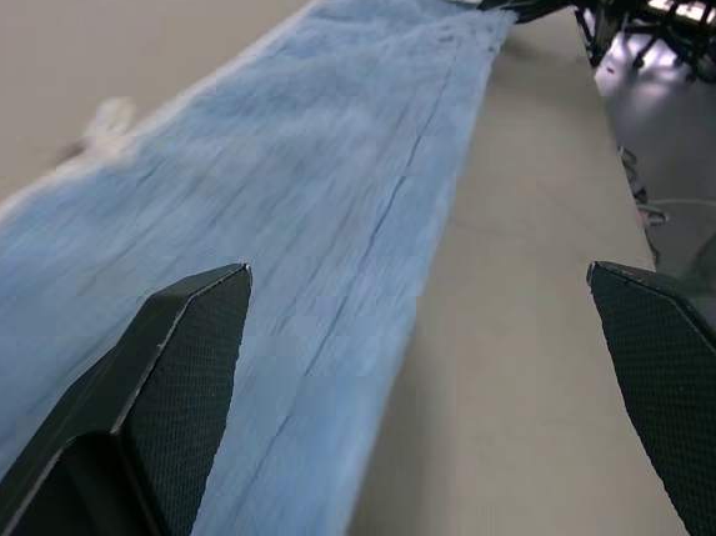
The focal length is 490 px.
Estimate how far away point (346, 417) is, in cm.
11.9
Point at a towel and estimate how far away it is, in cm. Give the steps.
Pixel: (289, 213)
Edge pixels: (28, 187), (415, 314)
Size in pixels = sqrt((415 - 28)^2 + (314 - 187)^2) = 407 px
True size: about 12.4 cm
Depth = focal length * true size / size in pixels = 490 * 12.4 / 407 = 14.9 cm
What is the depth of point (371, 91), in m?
0.218
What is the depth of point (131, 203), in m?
0.149
